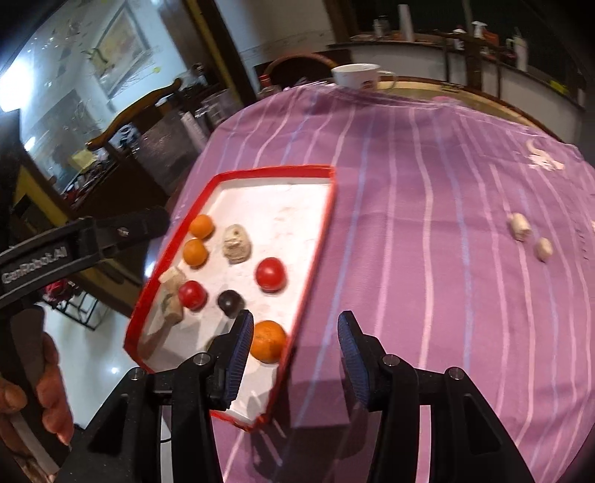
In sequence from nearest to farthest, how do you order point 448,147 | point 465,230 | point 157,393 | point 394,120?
point 157,393 → point 465,230 → point 448,147 → point 394,120

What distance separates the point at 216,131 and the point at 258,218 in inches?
9.58

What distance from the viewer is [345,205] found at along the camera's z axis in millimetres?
265

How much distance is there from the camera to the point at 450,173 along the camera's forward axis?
0.247m

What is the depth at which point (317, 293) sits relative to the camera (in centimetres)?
21.4

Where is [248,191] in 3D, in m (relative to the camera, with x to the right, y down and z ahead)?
(-0.070, -0.100, 0.337)

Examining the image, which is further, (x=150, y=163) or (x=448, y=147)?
(x=150, y=163)

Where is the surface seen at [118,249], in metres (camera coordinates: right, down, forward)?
(-0.090, -0.003, 0.092)

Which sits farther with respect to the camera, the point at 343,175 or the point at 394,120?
the point at 394,120

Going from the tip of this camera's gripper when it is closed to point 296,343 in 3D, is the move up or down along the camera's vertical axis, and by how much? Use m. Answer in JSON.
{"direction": "down", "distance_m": 0.040}

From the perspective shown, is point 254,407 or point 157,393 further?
point 254,407

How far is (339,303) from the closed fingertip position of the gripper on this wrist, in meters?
0.083

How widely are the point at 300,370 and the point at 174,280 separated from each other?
18.1 cm

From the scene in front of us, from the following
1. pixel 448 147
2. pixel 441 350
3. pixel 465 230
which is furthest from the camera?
pixel 448 147

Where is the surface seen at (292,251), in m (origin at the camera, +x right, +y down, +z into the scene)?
(-0.002, -0.006, 0.250)

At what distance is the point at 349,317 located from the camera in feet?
0.356

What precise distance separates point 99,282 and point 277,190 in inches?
48.39

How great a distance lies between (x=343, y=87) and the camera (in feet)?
1.228

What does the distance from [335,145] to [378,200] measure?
0.464ft

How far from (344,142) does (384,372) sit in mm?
355

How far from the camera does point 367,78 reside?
34.3 cm

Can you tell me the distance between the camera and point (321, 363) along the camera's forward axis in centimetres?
17.6

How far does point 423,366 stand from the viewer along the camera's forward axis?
149mm

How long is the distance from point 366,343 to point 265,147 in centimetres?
35.9

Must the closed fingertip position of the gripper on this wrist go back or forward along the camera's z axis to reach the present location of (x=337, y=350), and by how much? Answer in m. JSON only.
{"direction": "forward", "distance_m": 0.049}

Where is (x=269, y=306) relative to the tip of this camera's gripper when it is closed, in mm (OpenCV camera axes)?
(-26, 13, 91)

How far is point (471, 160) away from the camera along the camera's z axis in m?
0.242
